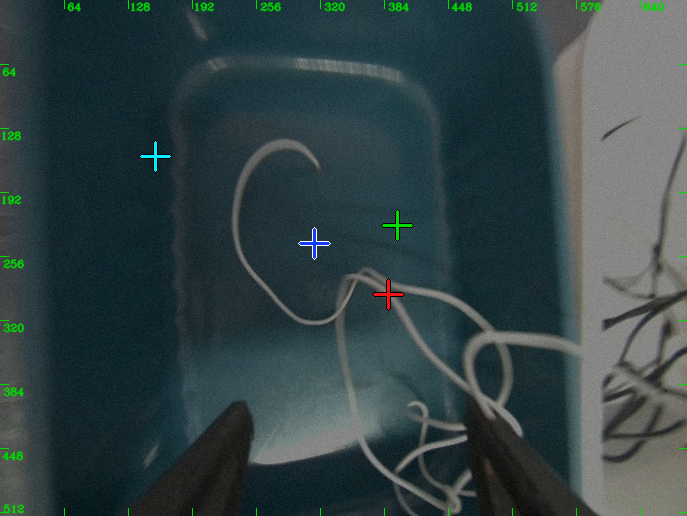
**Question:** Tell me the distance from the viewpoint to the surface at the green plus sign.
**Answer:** It's roughly 155mm from the lens.

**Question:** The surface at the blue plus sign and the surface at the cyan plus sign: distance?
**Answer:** Roughly 76mm.

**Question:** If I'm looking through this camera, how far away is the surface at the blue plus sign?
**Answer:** 147mm.

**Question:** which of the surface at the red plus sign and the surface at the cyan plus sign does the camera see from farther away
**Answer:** The surface at the red plus sign is farther.

